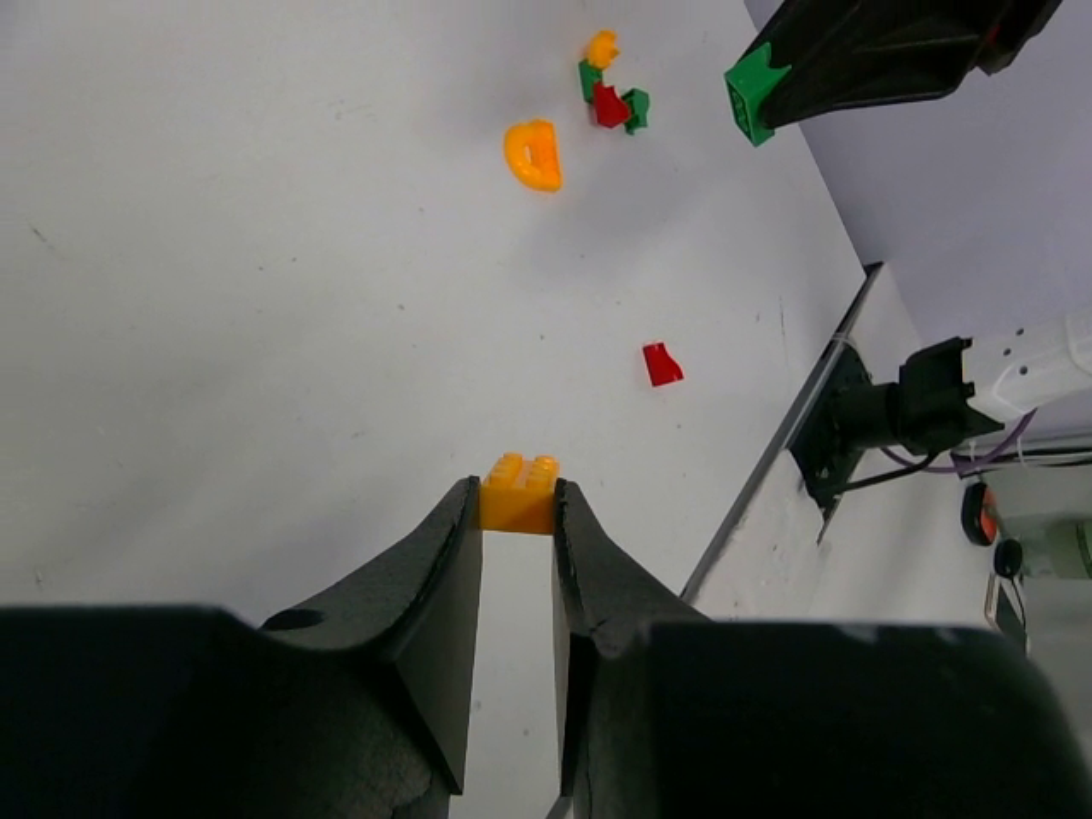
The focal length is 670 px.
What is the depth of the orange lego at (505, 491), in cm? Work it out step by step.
Physical span ~ 1.5 cm
Endpoints: (480, 489), (553, 496)
Span in pixels = sqrt((553 - 480)**2 + (496 - 489)**2) = 73 px
Distance = focal length * physical span / span in pixels = 670 * 1.5 / 73 = 13.8 cm
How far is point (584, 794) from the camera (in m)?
0.03
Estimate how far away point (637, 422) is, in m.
0.49
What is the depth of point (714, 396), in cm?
55.5
